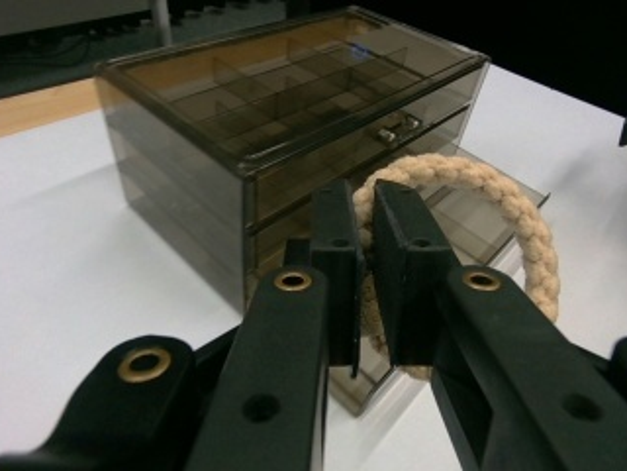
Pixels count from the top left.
depth check: point (455, 287) vs point (578, 197), which is farther
Point (578, 197).
Work out whether point (126, 99) or point (461, 326) is the more distant one.
Point (126, 99).
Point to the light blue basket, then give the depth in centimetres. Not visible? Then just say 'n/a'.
n/a
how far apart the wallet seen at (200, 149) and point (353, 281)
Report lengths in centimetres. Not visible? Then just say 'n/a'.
n/a
